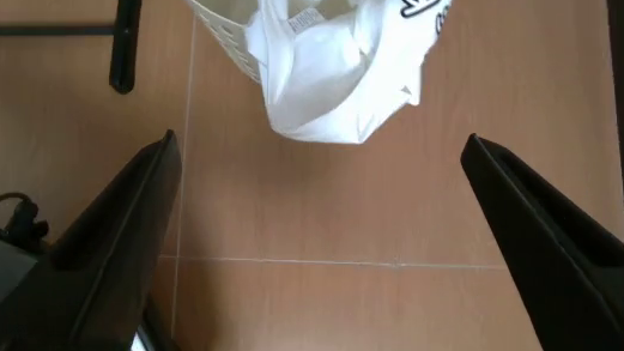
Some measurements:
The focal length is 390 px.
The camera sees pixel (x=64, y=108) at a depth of 29.9 inches.
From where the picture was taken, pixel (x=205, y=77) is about 30.1 inches away.
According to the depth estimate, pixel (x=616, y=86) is 28.9 inches from the camera.
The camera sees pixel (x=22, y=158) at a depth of 29.3 inches.
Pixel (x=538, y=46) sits 29.7 inches from the camera.
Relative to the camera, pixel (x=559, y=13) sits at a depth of 30.1 inches.
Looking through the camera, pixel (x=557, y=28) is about 29.9 inches away.
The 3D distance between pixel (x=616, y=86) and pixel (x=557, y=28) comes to 6.0 inches.
